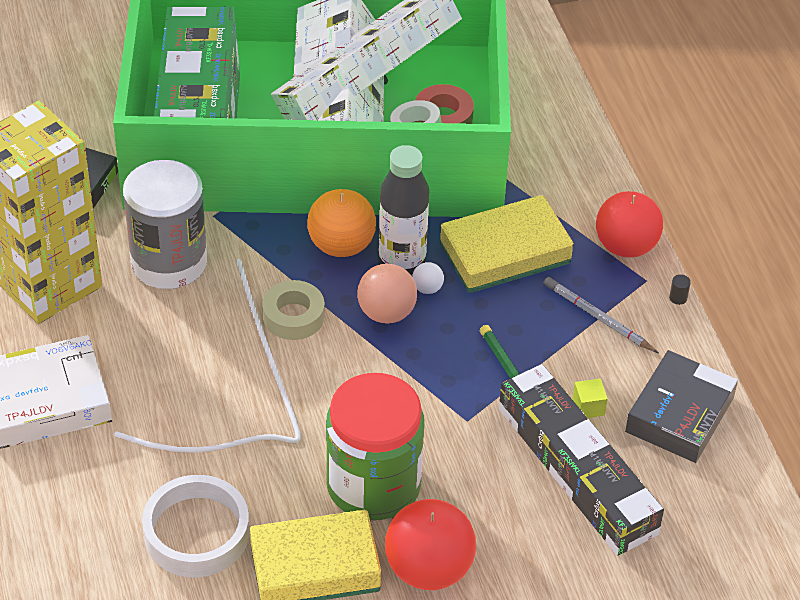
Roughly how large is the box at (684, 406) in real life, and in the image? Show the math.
Actual span ≈ 7.5 cm
Edge pixels: (643, 389), (719, 422)
Span in the image = √((719 - 643)² + (422 - 389)²) = 83 px
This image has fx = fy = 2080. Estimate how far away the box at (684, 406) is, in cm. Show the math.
Distance = focal length · actual span / span in the image = 2080 · 7.5 / 83 = 188.0 cm
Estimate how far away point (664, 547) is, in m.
1.827
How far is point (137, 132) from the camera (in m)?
1.995
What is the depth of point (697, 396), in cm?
190.2
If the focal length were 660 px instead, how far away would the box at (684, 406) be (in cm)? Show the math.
Distance = focal length · actual span / span in the image = 660 · 7.5 / 83 = 59.6 cm
